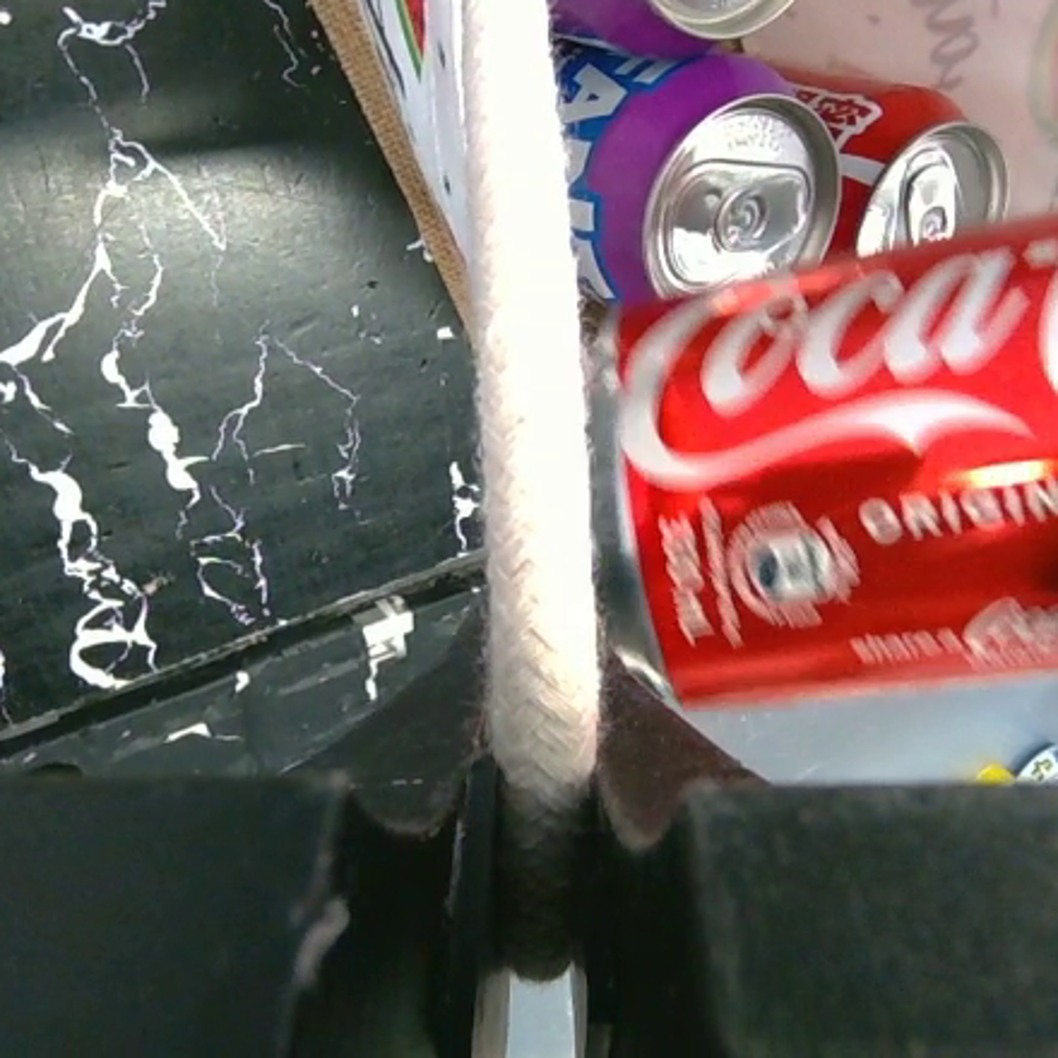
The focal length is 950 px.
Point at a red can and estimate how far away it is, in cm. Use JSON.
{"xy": [953, 458], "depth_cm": 11.0}
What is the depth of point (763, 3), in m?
0.19
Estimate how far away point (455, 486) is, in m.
0.36
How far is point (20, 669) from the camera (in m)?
0.30
